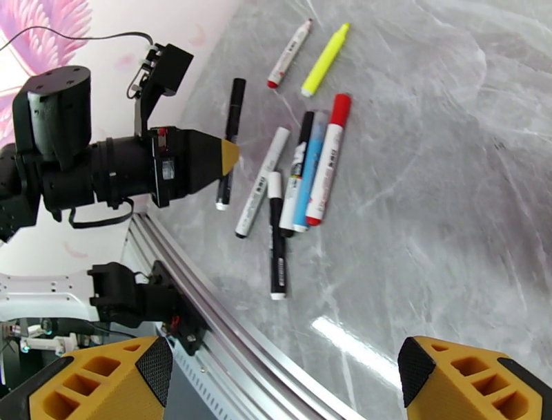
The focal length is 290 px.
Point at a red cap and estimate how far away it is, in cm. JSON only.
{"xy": [339, 108], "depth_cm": 29.4}
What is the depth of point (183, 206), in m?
0.49
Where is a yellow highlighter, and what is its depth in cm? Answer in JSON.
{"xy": [326, 50], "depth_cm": 32.5}
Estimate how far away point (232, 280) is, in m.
0.37
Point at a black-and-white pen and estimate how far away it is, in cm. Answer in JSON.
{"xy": [296, 161], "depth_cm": 31.9}
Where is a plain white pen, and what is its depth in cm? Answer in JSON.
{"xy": [263, 182], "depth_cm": 35.1}
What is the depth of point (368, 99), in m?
0.29
